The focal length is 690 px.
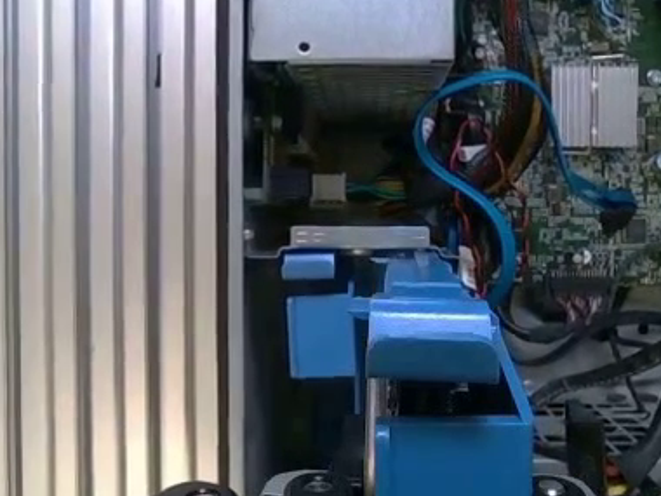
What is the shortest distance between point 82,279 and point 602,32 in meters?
0.299

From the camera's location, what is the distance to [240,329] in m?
0.209

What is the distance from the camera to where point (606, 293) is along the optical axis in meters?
0.344

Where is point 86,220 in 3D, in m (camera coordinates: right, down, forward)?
(-0.129, -0.015, 0.370)

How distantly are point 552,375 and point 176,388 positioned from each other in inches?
7.79

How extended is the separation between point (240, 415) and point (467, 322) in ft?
0.390

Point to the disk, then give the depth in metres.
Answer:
(440, 467), 0.103 metres

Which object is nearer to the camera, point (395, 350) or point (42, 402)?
point (395, 350)

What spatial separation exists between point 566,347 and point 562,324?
0.58 inches

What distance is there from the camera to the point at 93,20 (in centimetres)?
36.8

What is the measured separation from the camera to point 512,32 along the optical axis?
27.7 centimetres

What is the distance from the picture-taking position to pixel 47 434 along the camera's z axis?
14.76 inches

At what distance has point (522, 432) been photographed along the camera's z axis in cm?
10.4

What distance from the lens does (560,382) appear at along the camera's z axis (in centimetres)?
35.1

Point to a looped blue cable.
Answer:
(505,77)

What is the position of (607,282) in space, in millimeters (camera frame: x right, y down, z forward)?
(140, 18, 342)

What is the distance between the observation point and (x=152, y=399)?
0.372 meters

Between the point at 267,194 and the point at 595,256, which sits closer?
the point at 267,194

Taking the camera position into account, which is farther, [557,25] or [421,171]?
[557,25]
